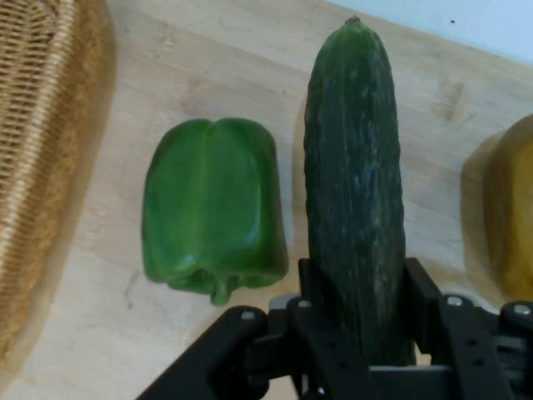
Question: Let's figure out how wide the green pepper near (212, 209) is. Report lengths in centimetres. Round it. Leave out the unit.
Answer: 6

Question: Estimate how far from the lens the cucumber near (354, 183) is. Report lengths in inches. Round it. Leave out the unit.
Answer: 6

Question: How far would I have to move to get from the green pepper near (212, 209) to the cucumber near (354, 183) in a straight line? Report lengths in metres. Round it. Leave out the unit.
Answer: 0.08

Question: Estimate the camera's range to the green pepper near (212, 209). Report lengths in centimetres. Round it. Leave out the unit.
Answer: 22

